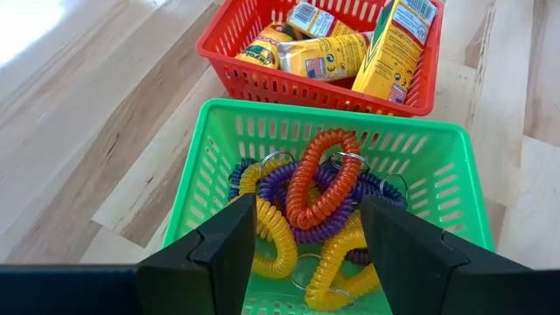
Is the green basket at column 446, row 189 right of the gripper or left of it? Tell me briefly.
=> My answer: right.
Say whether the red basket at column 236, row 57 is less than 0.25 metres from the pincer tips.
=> Yes.
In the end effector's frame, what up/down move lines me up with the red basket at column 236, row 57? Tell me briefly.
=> You'd move 0.055 metres up.
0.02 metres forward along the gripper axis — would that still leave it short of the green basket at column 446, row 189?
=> Yes.
